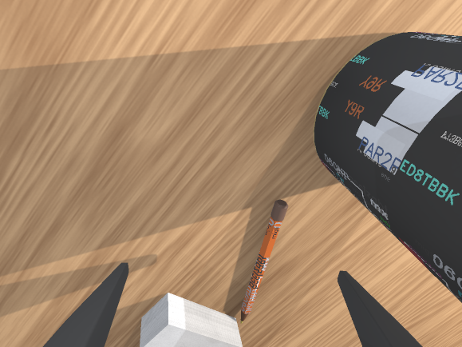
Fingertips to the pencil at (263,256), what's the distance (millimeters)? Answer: 42 mm.
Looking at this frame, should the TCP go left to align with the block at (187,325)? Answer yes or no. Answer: Yes.
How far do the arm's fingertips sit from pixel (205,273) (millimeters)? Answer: 51 mm.
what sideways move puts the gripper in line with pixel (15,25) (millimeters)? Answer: Left: 75 mm.
